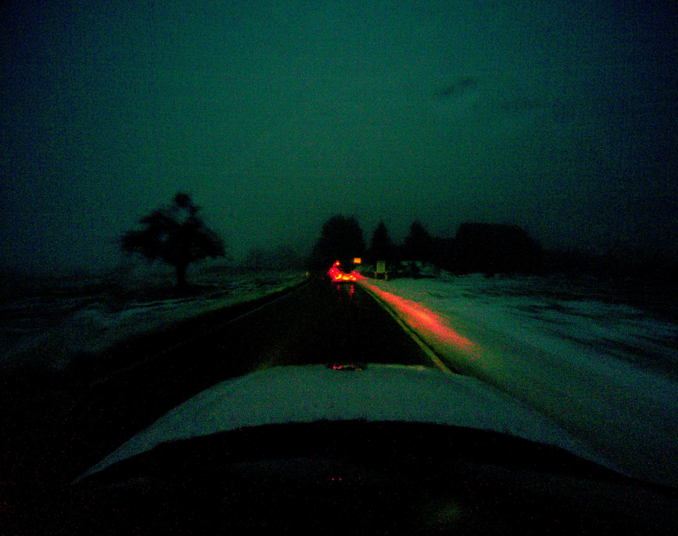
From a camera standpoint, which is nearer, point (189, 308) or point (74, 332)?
point (74, 332)

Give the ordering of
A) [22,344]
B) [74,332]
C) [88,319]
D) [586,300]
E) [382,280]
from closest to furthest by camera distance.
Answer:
[22,344] → [74,332] → [88,319] → [586,300] → [382,280]

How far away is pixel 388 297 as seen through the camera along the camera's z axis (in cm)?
1249

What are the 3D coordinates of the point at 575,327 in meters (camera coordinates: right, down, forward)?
(5.71, 1.49, 6.26)

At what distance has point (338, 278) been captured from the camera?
24.1 meters

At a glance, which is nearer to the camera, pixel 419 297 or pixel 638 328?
pixel 638 328

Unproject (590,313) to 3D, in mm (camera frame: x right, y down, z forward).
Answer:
(7697, 1431, 7906)

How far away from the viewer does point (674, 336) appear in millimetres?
5449

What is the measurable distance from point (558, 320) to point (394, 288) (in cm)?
1106

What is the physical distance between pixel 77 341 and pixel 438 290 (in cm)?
1668

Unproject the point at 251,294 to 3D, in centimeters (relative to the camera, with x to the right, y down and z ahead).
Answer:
(-522, 154, 1433)

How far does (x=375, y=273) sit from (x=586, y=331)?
22416 millimetres

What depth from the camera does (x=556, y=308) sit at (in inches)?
339

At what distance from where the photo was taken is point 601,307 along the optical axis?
861 cm

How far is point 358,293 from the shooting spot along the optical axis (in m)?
34.6

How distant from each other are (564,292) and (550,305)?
736cm

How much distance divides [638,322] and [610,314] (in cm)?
106

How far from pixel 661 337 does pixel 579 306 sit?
12.6ft

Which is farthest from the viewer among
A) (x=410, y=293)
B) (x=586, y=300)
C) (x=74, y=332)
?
(x=410, y=293)

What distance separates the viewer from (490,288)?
62.6 feet

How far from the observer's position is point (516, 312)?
808cm

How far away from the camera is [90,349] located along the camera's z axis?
191 inches

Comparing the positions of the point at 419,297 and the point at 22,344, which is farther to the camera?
the point at 419,297
